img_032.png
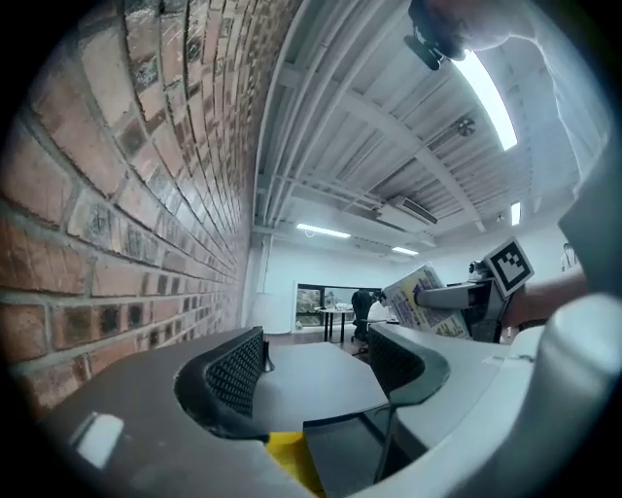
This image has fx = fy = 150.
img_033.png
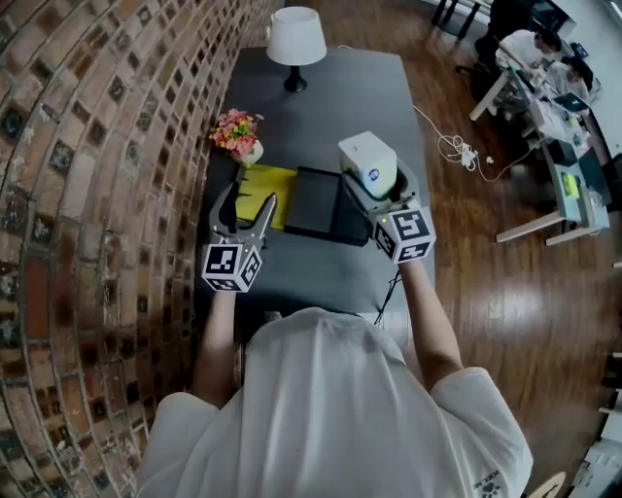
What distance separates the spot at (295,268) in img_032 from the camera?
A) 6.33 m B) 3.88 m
B
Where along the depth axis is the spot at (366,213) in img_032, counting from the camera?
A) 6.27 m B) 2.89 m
B
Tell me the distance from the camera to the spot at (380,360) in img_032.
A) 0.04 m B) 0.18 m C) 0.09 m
C
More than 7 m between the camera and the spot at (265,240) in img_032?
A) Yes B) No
B
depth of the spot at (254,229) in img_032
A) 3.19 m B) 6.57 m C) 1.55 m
A
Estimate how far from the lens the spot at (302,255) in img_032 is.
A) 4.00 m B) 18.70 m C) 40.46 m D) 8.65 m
A
